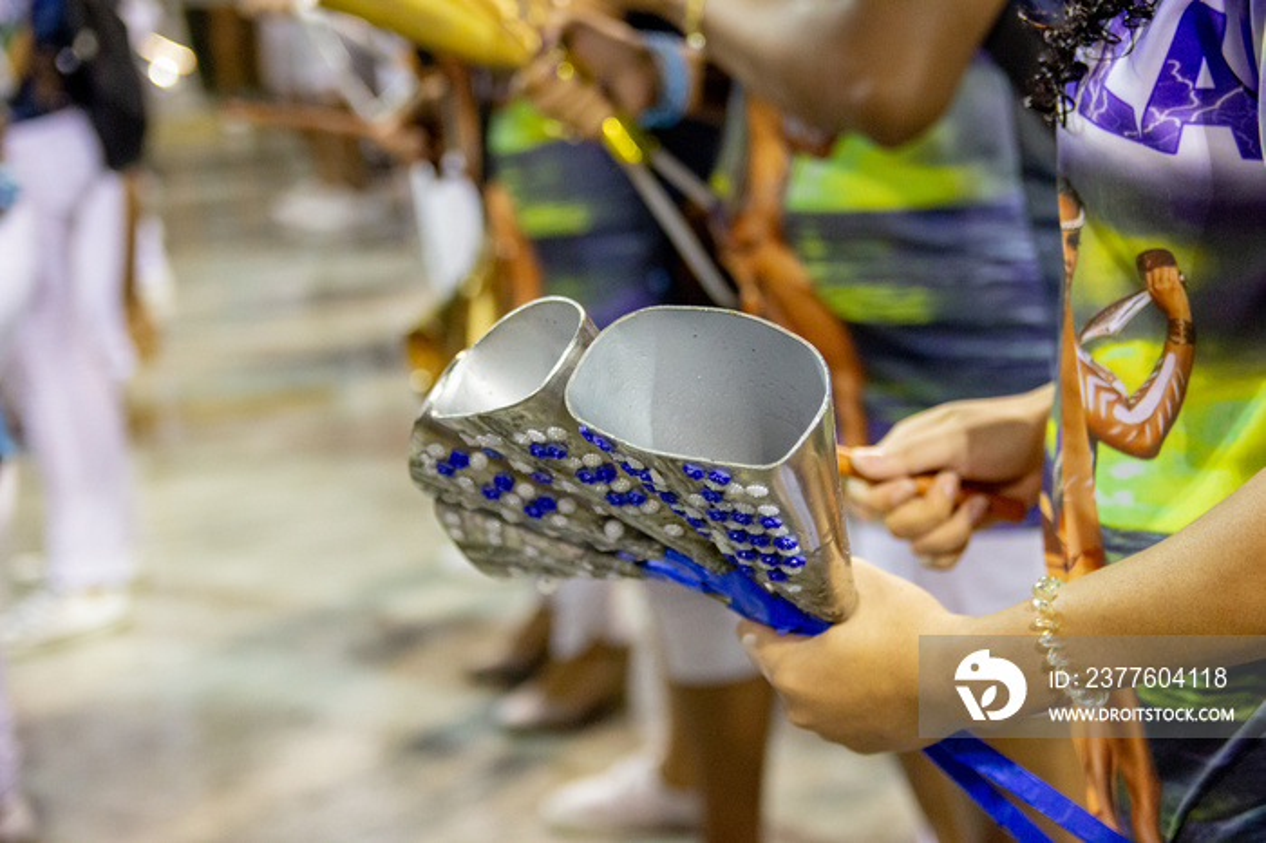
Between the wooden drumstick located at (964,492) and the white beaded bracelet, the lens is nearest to the white beaded bracelet.
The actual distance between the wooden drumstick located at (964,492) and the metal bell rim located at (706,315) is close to 12.2 inches.
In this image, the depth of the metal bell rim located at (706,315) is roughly 35.3 inches.
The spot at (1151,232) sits 37.0 inches from the camera.
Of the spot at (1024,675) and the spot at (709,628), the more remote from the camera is the spot at (709,628).
